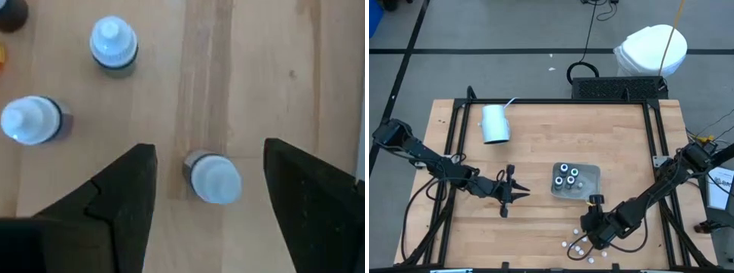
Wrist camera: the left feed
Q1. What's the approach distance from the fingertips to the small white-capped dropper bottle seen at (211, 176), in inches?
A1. 0.2

